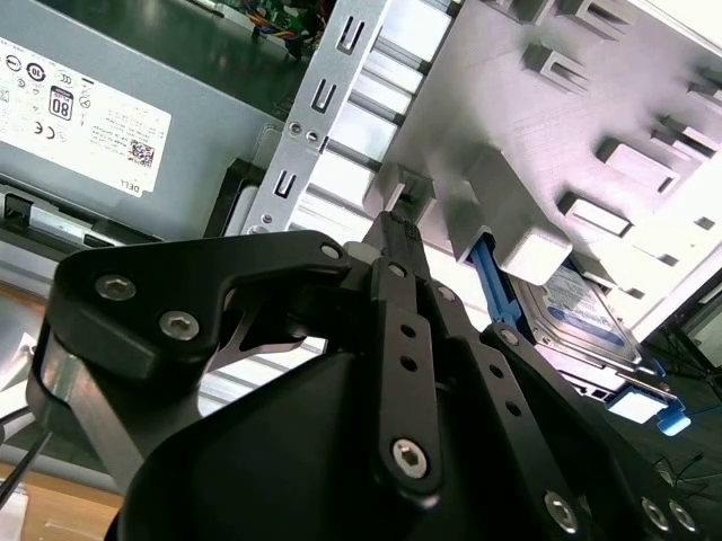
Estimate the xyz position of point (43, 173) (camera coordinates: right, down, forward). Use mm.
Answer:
(-139, -42, 194)

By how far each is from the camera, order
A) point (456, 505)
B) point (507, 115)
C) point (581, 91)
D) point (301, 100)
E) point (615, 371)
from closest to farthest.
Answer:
point (456, 505), point (301, 100), point (615, 371), point (581, 91), point (507, 115)

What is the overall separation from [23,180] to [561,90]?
325 millimetres

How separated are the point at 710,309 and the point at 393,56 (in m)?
1.415

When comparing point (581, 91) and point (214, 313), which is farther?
point (581, 91)

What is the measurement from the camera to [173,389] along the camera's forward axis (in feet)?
0.237

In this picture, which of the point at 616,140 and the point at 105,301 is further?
the point at 616,140

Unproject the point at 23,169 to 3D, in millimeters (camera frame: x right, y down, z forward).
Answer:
(-147, -43, 193)

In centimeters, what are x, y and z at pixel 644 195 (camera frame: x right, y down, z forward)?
(22.4, -5.7, 34.8)

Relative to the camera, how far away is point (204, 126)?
181 millimetres

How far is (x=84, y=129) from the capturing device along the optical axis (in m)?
0.183

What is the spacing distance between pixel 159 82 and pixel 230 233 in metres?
0.065

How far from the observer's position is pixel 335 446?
0.224 ft

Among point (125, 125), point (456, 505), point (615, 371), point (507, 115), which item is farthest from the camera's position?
point (507, 115)

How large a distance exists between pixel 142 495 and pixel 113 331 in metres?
0.027

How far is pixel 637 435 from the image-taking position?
1711mm

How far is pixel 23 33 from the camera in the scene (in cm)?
16.5

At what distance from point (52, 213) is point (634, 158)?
364 millimetres

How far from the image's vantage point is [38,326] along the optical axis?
0.419 metres

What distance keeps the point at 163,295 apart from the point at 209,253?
1.8 centimetres

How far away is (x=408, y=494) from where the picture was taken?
0.059 meters

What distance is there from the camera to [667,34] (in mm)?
289

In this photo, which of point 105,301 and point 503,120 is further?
point 503,120
